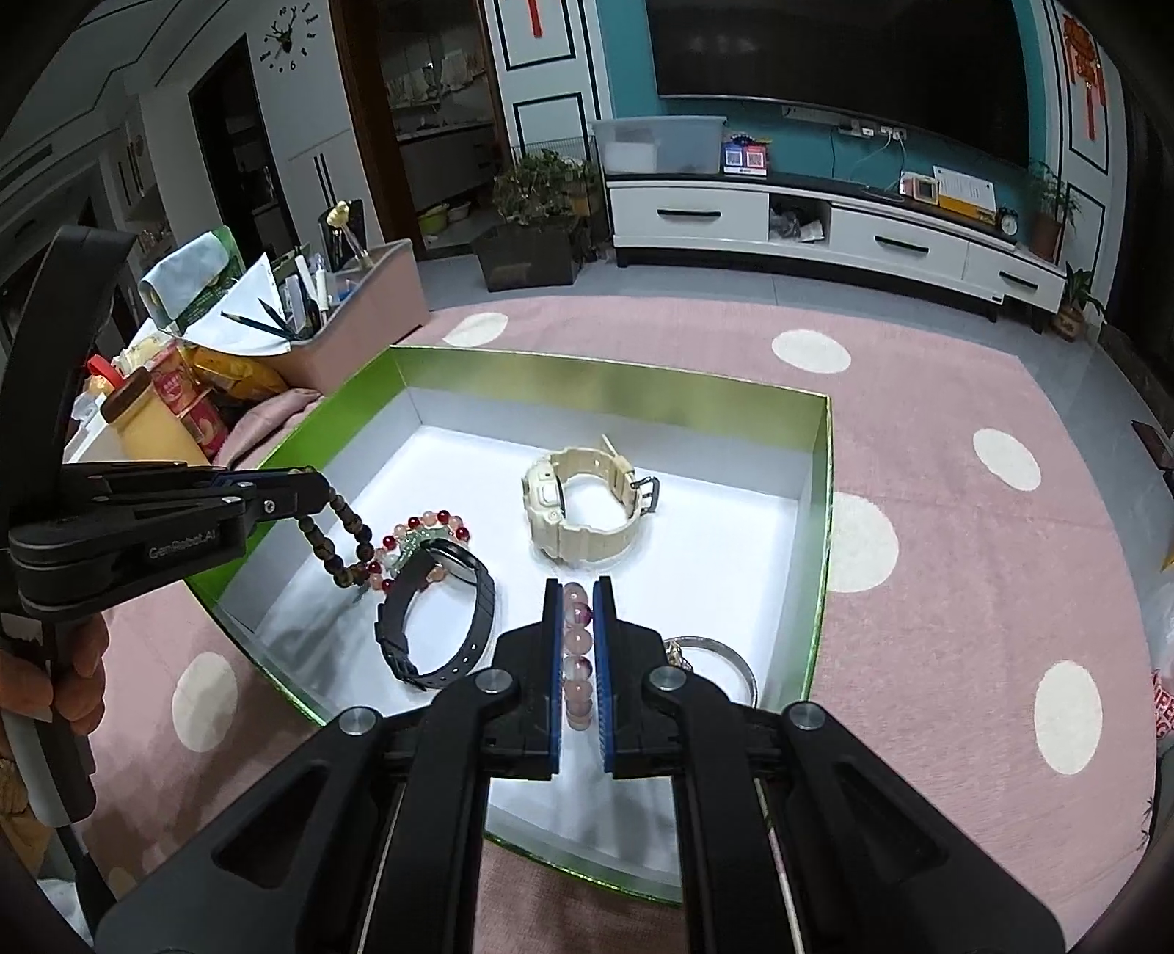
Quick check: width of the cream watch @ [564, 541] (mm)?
69 millimeters.
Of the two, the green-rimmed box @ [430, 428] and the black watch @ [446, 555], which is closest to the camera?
The black watch.
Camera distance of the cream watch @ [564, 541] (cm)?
21.1 centimeters.
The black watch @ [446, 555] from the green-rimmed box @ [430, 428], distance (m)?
0.146 meters.
